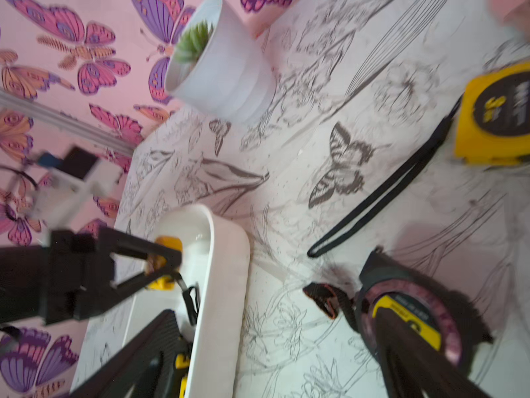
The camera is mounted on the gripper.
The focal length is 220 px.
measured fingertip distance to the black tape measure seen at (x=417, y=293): 9 cm
